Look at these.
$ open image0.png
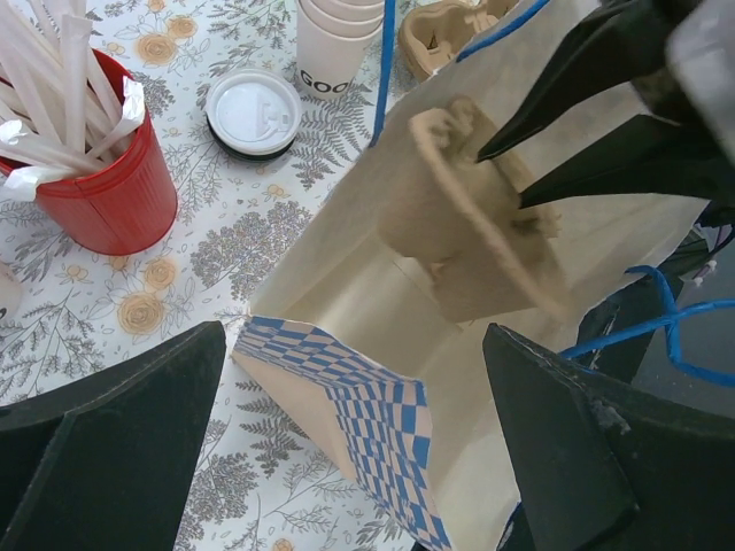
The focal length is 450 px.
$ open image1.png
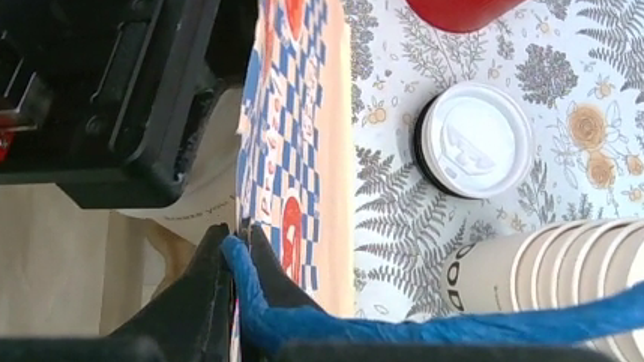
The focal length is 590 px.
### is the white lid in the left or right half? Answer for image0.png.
left

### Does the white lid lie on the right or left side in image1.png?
right

